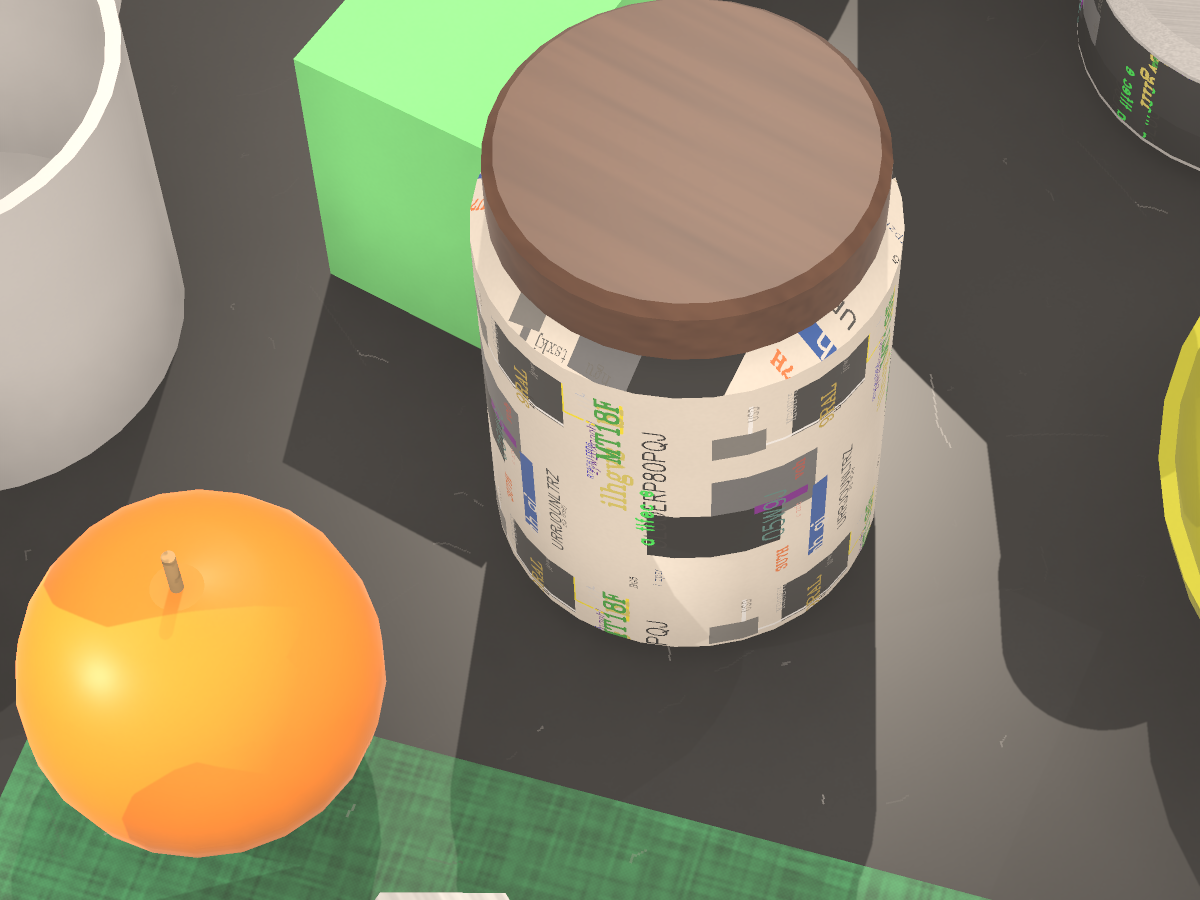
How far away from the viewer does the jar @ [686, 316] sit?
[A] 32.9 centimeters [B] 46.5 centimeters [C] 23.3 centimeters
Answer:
B
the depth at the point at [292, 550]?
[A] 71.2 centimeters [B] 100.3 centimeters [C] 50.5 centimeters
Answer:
C
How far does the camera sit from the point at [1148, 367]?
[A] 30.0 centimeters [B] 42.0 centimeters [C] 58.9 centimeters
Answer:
C
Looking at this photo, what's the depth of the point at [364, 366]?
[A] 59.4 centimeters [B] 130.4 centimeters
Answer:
A
